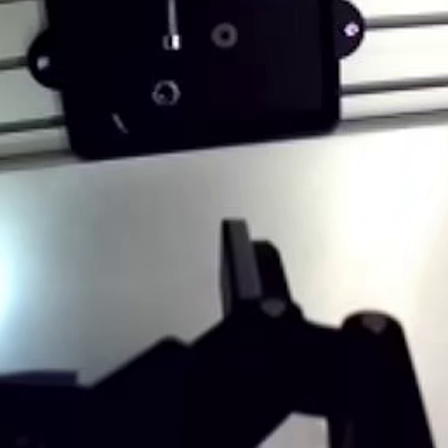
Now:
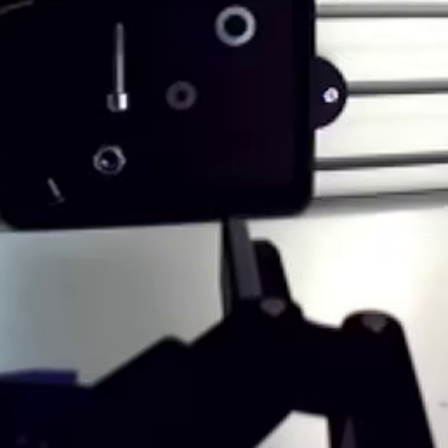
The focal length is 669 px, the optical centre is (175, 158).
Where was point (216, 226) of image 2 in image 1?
[259, 148]
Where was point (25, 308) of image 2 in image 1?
[93, 233]
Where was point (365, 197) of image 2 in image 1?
[386, 117]
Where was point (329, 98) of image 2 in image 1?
[350, 32]
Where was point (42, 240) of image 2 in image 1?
[108, 169]
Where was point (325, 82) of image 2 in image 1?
[346, 19]
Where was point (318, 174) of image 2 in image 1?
[344, 98]
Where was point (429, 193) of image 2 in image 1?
[441, 113]
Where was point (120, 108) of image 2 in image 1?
[174, 47]
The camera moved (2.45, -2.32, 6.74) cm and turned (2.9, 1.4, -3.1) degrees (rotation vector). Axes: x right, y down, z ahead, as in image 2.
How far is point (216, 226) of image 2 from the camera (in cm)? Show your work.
Match in image 1: (259, 148)
Lens distortion: small
With the camera's turn undone = (259, 148) rotated by (-2.9, -1.4, 3.1) degrees = (242, 186)
Parallax in y = 186 - 226 = -40 px
Pixels from centre = 186 - 158 = 28 px
Depth = (focal length · move down - pixels from centre · move ahead) / parallax = (669 · (-2.32) - 28 · 6.74) / (-40) = (-1552.08 - 188.72) / (-40) = -1740.8 / (-40) = 43.5 cm
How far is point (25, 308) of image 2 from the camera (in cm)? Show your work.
Match in image 1: (93, 233)
Lens distortion: too large to triangulate
Depth by eye ≈ 45.4 cm
